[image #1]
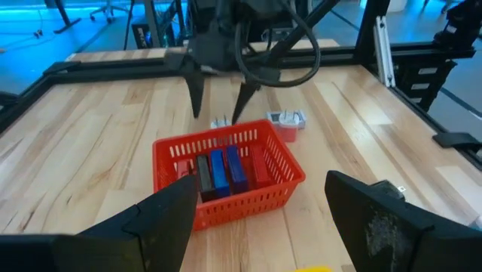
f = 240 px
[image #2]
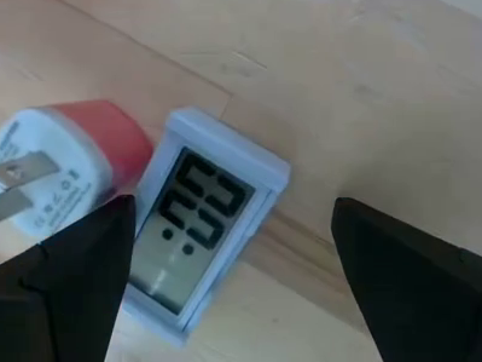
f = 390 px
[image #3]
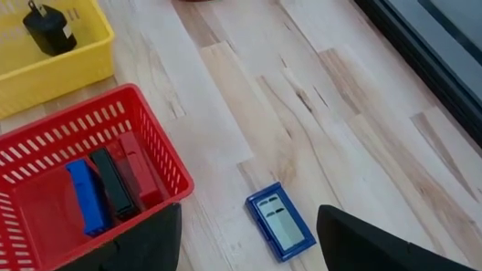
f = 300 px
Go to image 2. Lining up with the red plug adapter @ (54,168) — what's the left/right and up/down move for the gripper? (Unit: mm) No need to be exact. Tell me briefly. Move 44 mm to the left and 19 mm up.
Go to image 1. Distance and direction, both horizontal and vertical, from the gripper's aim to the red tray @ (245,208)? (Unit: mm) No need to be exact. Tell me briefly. Shift 8 mm to the left and 103 mm down.
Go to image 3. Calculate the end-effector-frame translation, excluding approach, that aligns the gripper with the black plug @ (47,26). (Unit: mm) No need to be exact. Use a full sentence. Move 187 mm to the left and 83 mm up to align with the black plug @ (47,26).
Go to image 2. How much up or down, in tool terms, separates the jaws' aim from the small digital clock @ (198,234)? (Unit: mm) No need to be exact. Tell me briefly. Target offset 6 mm down.
